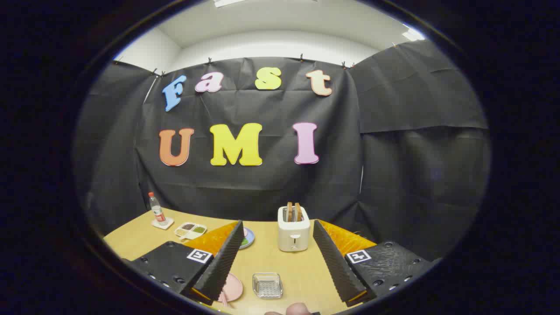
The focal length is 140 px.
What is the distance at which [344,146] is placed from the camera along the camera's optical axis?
888 mm

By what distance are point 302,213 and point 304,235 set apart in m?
0.12

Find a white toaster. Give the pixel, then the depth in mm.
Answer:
(293,228), 449 mm

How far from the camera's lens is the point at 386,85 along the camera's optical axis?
58.9 centimetres

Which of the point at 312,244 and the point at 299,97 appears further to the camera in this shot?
the point at 299,97

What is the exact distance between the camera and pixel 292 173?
0.90m

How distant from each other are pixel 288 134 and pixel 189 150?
26.82 inches

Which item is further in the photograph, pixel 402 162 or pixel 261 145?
pixel 261 145

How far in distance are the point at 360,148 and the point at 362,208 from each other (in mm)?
480

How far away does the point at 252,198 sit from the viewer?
86.1 cm

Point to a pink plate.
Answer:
(232, 287)

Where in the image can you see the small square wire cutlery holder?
(267, 285)

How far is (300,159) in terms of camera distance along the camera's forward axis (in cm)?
89.9

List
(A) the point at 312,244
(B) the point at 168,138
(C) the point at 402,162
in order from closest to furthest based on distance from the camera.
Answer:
1. (A) the point at 312,244
2. (C) the point at 402,162
3. (B) the point at 168,138

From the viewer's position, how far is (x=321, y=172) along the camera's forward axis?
92.7 centimetres

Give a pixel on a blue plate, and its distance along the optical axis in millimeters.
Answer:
(248, 238), 543 millimeters

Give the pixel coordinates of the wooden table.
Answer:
(302, 271)

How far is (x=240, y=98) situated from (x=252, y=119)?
0.21 m

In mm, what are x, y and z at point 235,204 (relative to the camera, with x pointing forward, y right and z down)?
(843, -316, 328)

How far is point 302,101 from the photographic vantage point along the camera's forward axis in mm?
894

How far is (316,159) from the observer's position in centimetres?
91.1

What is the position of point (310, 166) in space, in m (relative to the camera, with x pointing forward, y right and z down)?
(0.918, 0.176, 0.043)

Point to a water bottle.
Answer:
(156, 209)
